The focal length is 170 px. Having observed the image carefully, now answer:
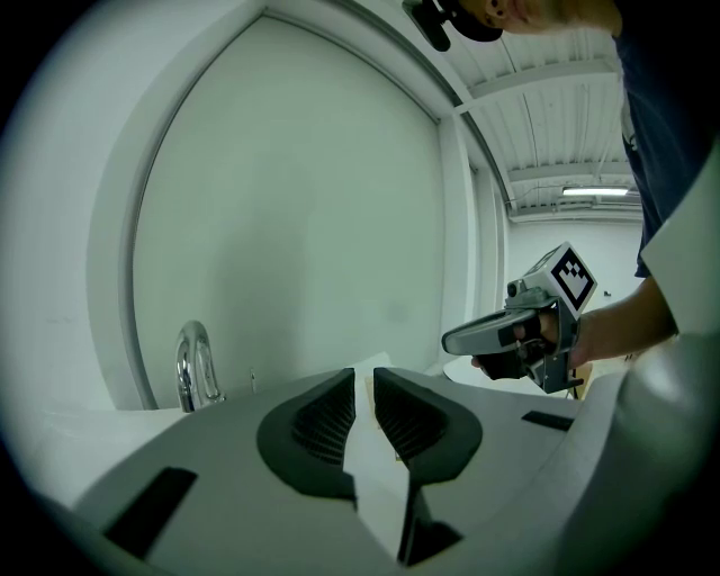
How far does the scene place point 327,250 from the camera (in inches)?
22.85

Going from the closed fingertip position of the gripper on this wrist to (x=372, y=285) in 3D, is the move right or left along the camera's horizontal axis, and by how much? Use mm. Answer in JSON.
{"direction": "right", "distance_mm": 41}

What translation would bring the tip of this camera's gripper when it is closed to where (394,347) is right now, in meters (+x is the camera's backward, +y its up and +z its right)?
(-0.754, -0.263, 0.165)

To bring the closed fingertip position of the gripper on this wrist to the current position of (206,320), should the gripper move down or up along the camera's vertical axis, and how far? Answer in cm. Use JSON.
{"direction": "down", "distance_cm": 3.2}

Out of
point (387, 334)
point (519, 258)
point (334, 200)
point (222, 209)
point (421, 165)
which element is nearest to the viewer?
point (222, 209)

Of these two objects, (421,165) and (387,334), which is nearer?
(387,334)

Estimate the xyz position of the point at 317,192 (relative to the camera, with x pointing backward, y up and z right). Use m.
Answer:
(-0.536, 0.330, -0.152)

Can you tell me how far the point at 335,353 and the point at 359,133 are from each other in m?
0.970

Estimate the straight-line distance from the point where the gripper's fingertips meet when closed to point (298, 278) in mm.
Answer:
466

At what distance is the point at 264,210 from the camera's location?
434mm

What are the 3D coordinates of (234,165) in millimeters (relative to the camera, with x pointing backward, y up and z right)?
(-356, 350, -364)

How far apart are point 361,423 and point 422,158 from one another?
1427 millimetres

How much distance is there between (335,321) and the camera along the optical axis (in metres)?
0.618

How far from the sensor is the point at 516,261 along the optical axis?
308.3cm

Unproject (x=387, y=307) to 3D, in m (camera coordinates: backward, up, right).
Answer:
(-0.804, -0.097, 0.124)

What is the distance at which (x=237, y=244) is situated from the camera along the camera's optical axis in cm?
39.7

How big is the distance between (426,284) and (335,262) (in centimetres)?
66.9

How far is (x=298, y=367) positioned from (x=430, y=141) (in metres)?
1.711

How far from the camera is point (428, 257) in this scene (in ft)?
3.380

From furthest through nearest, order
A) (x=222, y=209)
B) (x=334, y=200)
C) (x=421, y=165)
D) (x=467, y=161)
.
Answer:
1. (x=467, y=161)
2. (x=421, y=165)
3. (x=334, y=200)
4. (x=222, y=209)

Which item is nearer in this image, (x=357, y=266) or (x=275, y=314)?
(x=275, y=314)

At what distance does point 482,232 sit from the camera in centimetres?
178.7

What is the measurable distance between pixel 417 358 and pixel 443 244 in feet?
2.751

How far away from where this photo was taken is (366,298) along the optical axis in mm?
710

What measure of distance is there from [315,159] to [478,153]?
7.023ft

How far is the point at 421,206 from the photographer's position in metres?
0.959

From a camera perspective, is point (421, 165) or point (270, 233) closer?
point (270, 233)
